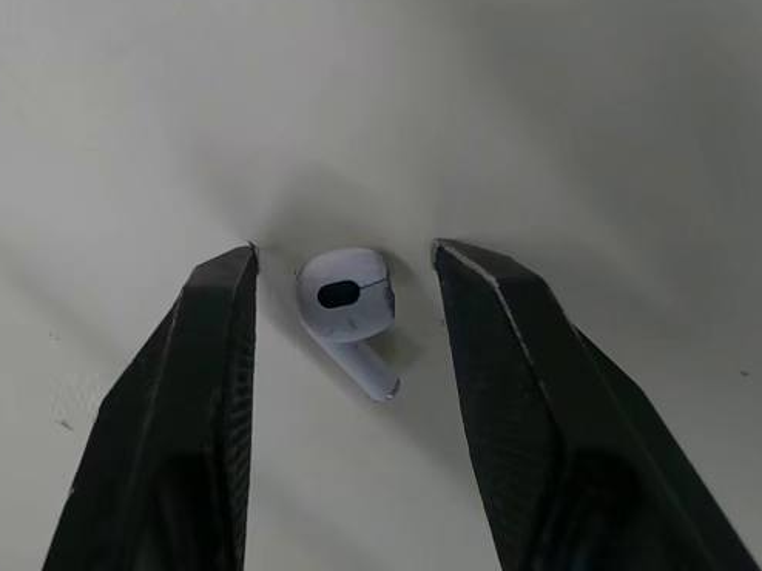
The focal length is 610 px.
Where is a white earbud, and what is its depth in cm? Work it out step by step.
Pixel: (343, 301)
Endpoints: (307, 328), (390, 323)
Size in pixels = sqrt((390 - 307)**2 + (328 - 323)**2) = 83 px
Physical size ~ 1.4 cm
Distance = focal length * physical size / size in pixels = 610 * 1.4 / 83 = 10.3 cm
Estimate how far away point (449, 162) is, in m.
0.097
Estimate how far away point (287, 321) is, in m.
0.112
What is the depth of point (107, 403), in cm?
6.6
